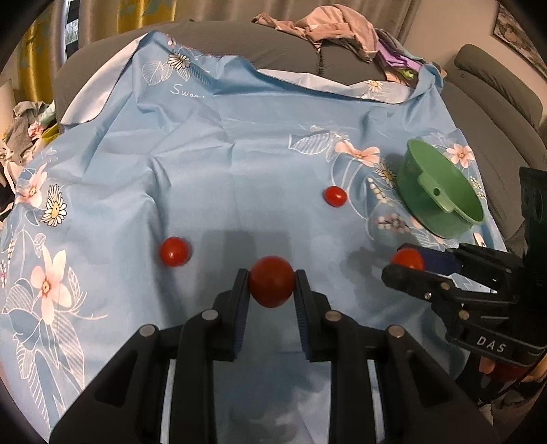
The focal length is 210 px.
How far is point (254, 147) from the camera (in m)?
0.268
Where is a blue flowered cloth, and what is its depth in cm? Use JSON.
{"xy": [239, 153], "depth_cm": 26.3}
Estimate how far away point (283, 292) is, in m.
0.104
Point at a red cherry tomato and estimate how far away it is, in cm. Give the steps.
Position in the image: (271, 286)
Edge pixels: (248, 282), (295, 282)
Apparent size = 295 − 248 = 47 px
True size ≈ 2.5 cm
Distance = focal length × true size / apparent size = 210 × 2.5 / 47 = 11.2 cm
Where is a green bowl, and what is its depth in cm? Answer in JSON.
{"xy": [441, 191], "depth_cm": 21.8}
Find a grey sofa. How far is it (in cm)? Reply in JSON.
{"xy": [273, 44], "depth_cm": 40.4}
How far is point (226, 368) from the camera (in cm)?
13.4
